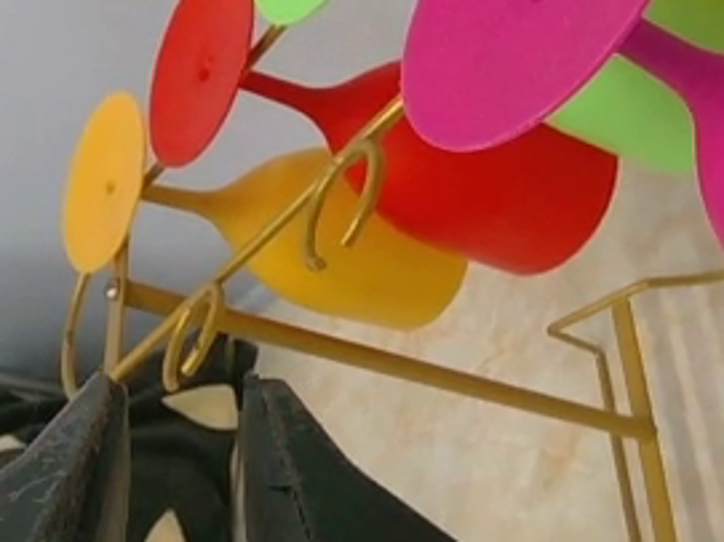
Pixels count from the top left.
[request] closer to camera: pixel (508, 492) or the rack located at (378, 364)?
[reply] the rack located at (378, 364)
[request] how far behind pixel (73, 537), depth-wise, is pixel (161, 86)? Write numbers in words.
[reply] twelve inches
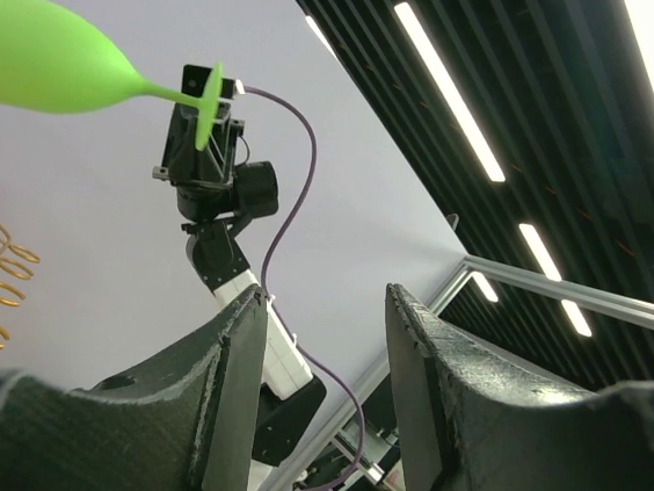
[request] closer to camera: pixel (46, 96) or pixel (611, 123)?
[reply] pixel (46, 96)
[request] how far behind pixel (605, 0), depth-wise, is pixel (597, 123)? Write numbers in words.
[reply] fourteen inches
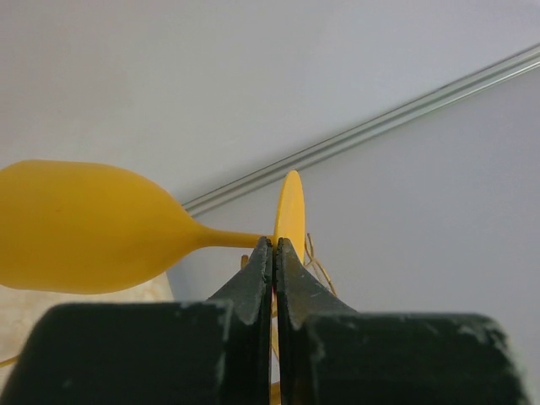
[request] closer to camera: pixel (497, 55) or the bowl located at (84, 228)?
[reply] the bowl located at (84, 228)
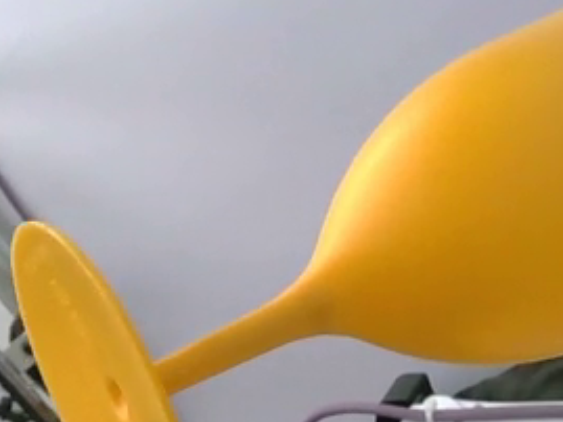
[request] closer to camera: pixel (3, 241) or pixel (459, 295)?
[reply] pixel (459, 295)
